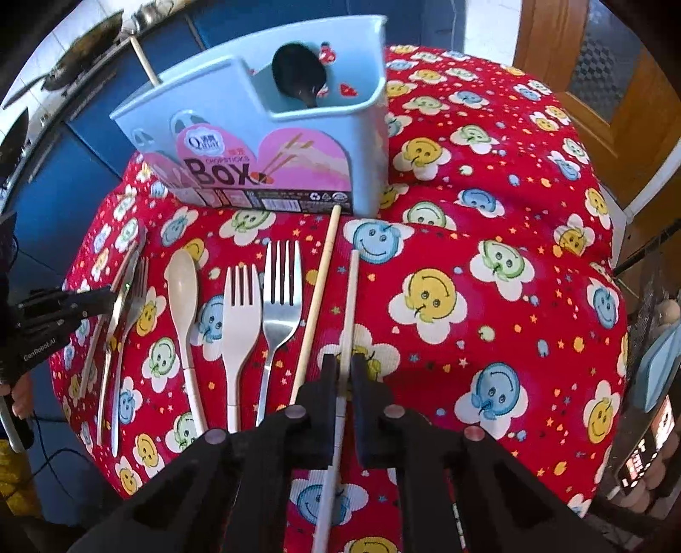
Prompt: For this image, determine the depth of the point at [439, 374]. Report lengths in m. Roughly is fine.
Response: It's roughly 0.12 m from the lens.

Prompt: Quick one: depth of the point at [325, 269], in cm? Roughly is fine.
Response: I'd say 14 cm.

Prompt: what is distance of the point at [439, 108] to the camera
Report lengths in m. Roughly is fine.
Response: Around 0.17 m.

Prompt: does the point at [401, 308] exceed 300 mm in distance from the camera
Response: nope

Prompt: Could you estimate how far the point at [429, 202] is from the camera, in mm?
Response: 166 mm from the camera.

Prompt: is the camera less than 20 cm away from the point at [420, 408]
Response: yep

